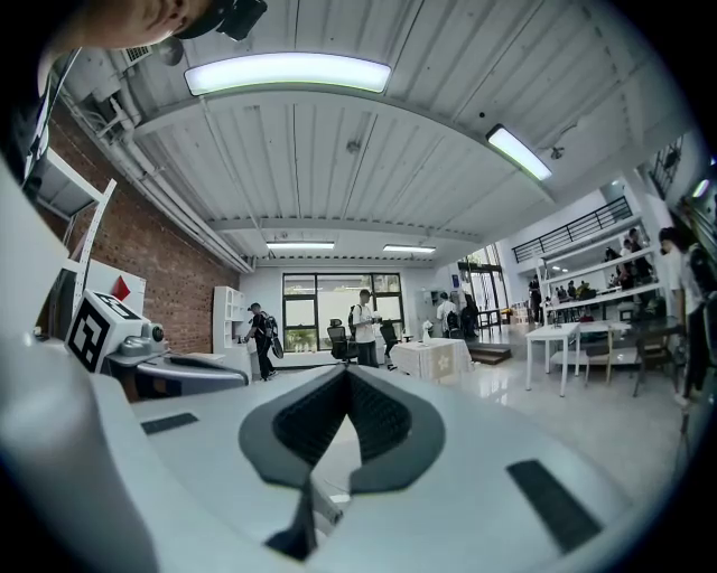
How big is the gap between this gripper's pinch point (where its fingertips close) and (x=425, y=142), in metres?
2.045

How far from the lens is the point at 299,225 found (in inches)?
96.32

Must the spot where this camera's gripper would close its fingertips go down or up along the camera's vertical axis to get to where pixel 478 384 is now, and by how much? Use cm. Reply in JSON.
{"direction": "down", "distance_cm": 136.6}

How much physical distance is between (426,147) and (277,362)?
460.7 centimetres

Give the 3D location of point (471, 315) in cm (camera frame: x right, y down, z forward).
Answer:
(343.9, 81.5, 433.9)

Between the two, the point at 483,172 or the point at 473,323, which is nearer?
the point at 483,172

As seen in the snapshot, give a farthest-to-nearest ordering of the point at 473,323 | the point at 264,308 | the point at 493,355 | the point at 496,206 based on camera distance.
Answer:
the point at 473,323
the point at 264,308
the point at 493,355
the point at 496,206

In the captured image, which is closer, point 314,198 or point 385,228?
point 314,198

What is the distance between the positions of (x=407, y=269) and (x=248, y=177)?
4027 millimetres

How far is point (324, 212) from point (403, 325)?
3335 millimetres

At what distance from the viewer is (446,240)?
325.1 cm

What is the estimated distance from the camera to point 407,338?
3406 millimetres

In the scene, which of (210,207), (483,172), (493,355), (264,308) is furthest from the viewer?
(264,308)

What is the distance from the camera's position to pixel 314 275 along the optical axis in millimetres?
4219

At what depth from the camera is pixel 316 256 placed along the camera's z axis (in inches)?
164.10

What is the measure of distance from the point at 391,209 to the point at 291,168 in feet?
5.040

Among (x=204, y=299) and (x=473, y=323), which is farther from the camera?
(x=473, y=323)

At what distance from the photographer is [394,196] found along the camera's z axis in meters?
2.146

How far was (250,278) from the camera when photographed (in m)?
3.823

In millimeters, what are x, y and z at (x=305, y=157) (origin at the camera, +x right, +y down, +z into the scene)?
(-489, -1338, 1464)

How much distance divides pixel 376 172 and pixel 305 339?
146.14 inches

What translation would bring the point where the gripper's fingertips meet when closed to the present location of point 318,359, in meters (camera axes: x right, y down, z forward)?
(-0.815, 1.697, 3.754)

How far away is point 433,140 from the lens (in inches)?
50.03

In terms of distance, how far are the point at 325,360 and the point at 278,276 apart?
7.744 feet

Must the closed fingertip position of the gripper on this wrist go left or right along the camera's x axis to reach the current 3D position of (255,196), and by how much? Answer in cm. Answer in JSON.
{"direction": "left", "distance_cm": 126.7}

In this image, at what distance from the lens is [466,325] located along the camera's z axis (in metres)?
4.352

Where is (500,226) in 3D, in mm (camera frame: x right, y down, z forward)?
(3127, -1288, 2833)
